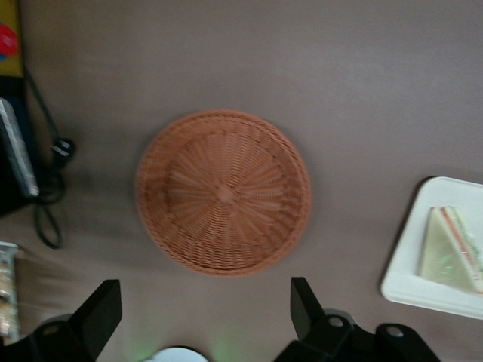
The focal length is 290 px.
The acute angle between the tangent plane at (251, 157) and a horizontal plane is 2 deg.
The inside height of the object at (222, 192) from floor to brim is 4.2 cm.
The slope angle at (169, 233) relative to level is 54 deg.
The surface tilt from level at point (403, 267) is 1 deg.
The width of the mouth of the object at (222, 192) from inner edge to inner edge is 27.5 cm.
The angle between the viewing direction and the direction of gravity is 16 deg.
